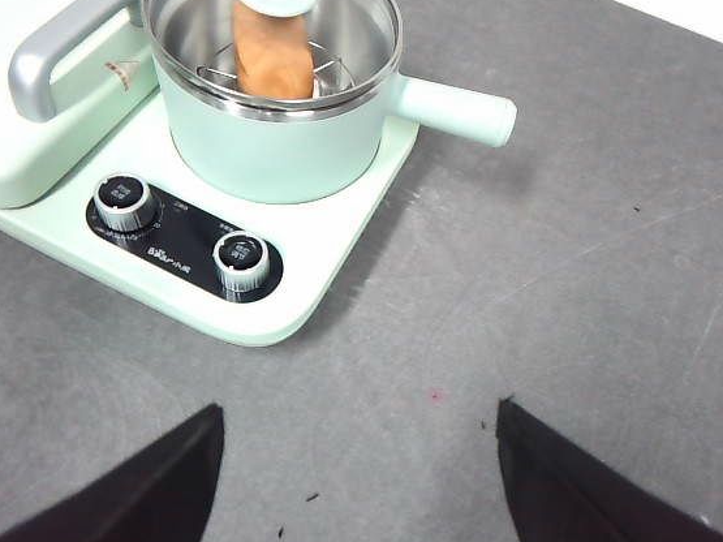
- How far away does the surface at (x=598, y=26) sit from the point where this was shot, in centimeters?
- Approx. 64.5 cm
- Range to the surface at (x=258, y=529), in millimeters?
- Approx. 348 mm
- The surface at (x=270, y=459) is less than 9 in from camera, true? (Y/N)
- N
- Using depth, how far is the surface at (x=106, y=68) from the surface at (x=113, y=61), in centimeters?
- Approx. 0.8 cm
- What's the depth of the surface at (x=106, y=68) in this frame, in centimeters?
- Approx. 39.8 cm
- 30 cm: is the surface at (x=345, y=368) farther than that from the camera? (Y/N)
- Y
